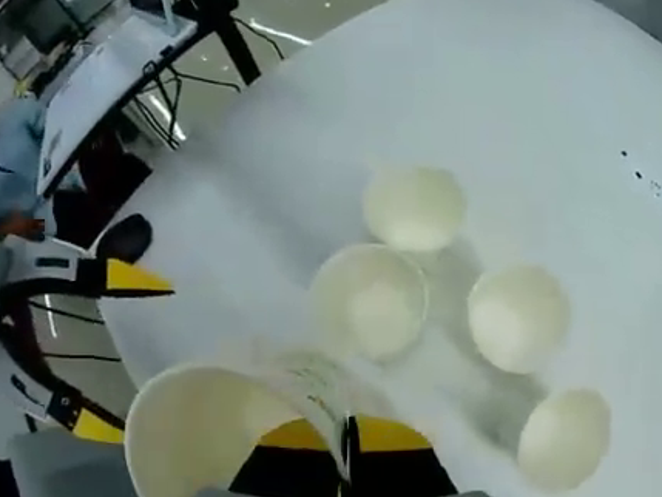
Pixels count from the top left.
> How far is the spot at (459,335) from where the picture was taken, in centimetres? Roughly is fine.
I'd estimate 25 centimetres.
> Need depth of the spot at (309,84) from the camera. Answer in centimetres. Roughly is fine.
It's roughly 41 centimetres from the lens.
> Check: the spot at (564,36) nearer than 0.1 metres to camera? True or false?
False
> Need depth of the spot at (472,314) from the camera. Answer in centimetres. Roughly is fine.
Maybe 18 centimetres.
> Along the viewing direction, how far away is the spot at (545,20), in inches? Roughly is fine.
15 inches from the camera.
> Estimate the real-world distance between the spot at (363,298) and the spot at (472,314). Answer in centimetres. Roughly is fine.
~7 centimetres
